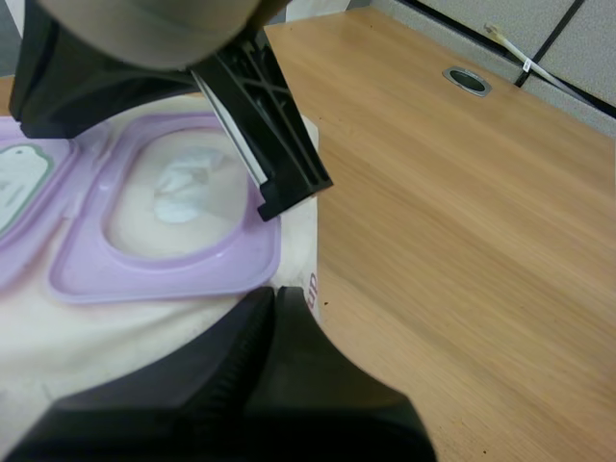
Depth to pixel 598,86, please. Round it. 20 in.
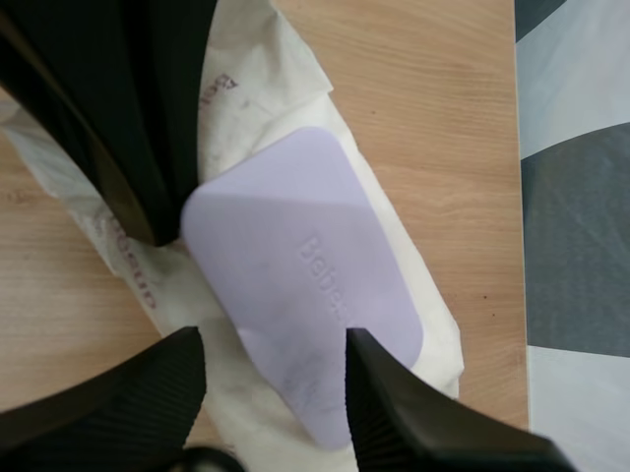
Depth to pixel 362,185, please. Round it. 6 in.
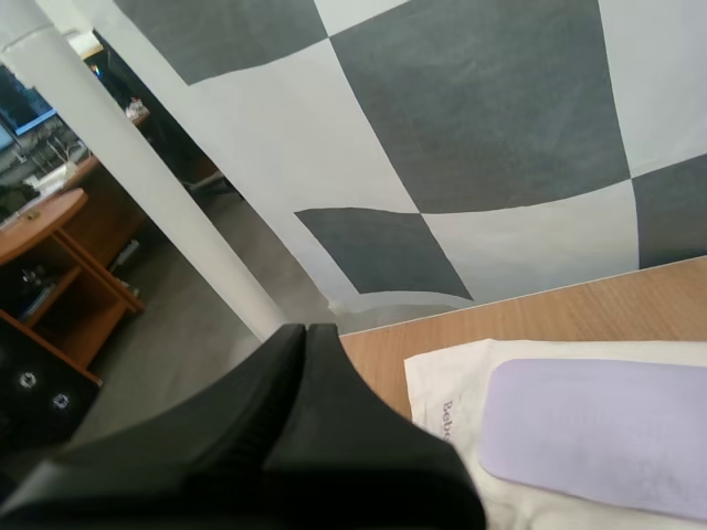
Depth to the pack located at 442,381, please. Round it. 11 in.
